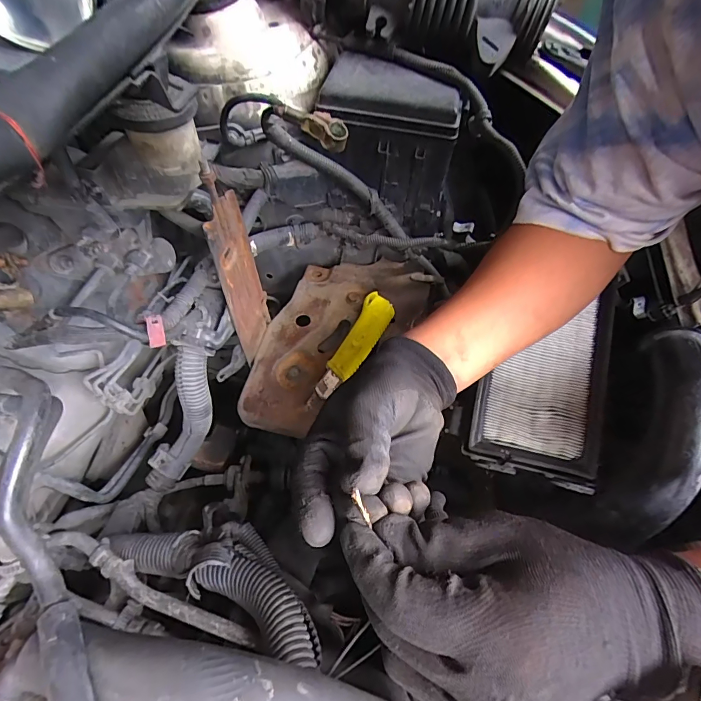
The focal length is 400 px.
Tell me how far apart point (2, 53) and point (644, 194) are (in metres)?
0.371

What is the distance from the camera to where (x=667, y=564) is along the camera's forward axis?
18.2cm

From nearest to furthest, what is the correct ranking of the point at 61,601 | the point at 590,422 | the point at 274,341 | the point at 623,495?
1. the point at 61,601
2. the point at 623,495
3. the point at 590,422
4. the point at 274,341

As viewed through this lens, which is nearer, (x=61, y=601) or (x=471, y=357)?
(x=61, y=601)

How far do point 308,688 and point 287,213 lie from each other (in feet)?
1.504

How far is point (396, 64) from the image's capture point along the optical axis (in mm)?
401

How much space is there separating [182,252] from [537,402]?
511 mm

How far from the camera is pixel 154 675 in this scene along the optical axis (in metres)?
0.175

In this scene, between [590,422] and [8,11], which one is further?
[590,422]

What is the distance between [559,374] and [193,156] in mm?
387

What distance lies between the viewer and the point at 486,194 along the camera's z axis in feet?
2.217

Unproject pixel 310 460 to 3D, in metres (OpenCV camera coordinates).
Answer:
(-0.025, 0.069, 0.250)

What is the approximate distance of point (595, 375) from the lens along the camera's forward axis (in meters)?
0.401

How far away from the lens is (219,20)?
38.6 centimetres

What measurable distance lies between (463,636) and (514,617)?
0.068 feet

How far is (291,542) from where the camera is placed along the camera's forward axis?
0.339m

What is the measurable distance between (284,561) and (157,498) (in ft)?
0.569

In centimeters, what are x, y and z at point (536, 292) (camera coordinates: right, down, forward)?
(14.6, -4.6, 31.2)

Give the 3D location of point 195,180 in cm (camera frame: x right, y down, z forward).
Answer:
(-11.8, -12.9, 30.2)

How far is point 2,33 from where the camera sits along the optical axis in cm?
17.6

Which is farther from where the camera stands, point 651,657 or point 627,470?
point 627,470

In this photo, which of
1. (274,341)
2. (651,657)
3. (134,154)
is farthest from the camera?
(274,341)

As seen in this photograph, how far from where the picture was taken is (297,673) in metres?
0.182
